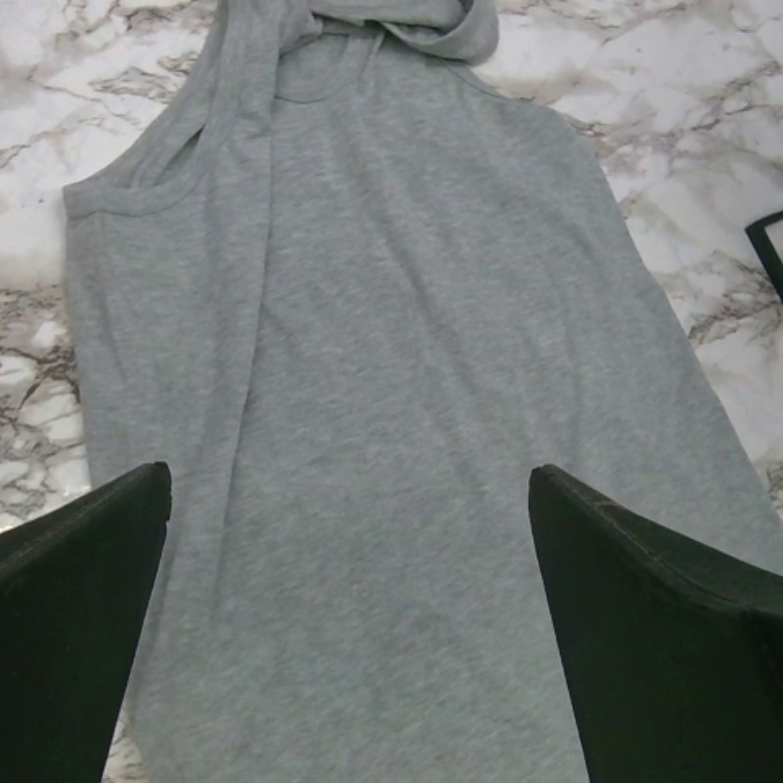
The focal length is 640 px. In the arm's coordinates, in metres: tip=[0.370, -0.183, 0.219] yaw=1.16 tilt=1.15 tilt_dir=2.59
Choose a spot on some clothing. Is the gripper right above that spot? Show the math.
Clothing: pixel (361, 292)
Where the gripper would land: (254, 526)
Gap right in the image ≈ 0.056 m
Gap up in the image ≈ 0.136 m
Image right, in the arm's axes = (cos(yaw), sin(yaw)) = (cos(1.16), sin(1.16)) = (0.399, 0.917)
Image up, in the arm's axes = (-sin(yaw), cos(yaw)) = (-0.917, 0.399)
Move = gap right * image right + gap up * image up = 0.056 * (0.399, 0.917) + 0.136 * (-0.917, 0.399) = (-0.102, 0.106) m
New position = tip + move = (0.370, -0.183) + (-0.102, 0.106) = (0.268, -0.077) m
Distance to move = sqrt((-0.102)^2 + 0.106^2) = 0.147 m
Lined up (within 0.02 m)? 0.147 >= 0.02, so no
